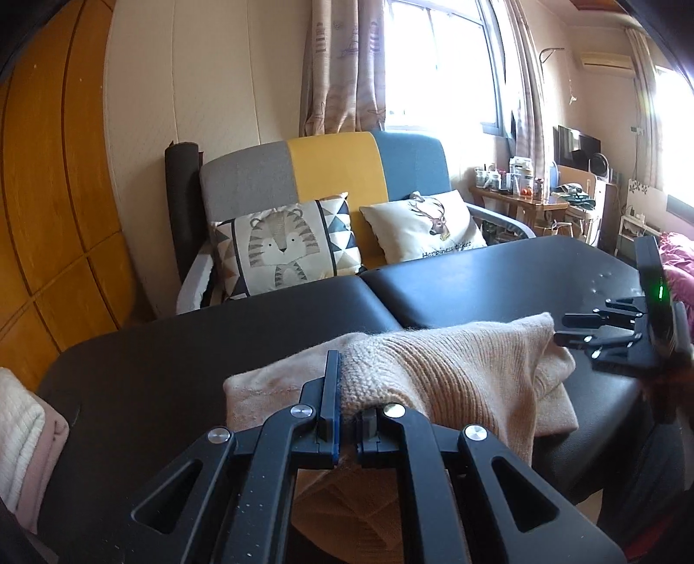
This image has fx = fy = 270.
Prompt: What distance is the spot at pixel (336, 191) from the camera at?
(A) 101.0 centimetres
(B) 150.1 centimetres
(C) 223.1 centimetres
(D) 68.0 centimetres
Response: A

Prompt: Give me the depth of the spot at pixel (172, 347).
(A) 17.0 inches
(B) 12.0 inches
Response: A

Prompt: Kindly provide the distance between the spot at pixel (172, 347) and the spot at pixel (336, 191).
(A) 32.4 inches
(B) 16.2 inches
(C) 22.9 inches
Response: A

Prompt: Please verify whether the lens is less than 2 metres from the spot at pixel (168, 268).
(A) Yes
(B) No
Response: A

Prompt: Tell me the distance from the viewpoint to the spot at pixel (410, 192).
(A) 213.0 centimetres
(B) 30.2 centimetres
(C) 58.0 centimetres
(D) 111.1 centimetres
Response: D

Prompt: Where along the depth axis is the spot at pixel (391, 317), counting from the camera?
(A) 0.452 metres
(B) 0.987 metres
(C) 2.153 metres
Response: A

